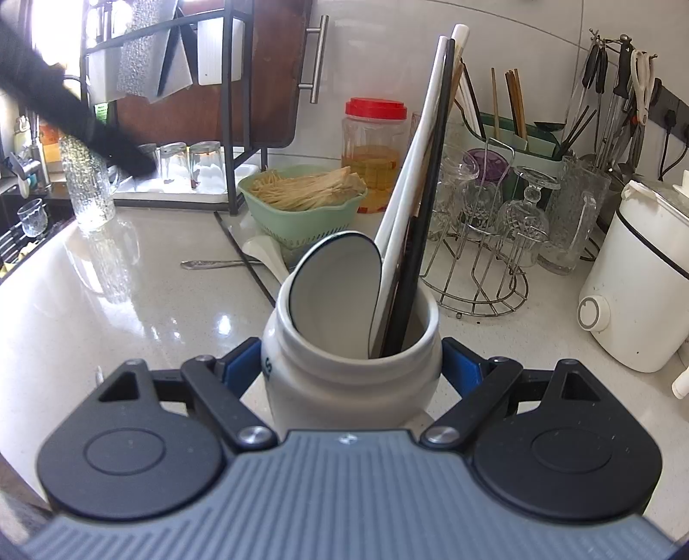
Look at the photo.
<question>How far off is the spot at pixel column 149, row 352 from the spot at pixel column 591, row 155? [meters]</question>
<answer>About 0.707 m</answer>
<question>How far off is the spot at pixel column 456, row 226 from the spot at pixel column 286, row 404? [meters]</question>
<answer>About 0.328 m</answer>
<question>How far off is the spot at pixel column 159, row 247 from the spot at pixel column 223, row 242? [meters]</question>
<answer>About 0.090 m</answer>
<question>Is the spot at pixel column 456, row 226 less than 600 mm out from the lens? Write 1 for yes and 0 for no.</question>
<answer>1</answer>
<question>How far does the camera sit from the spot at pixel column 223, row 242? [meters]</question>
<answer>About 0.383 m</answer>
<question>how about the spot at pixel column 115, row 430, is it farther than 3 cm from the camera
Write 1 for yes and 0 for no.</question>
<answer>1</answer>
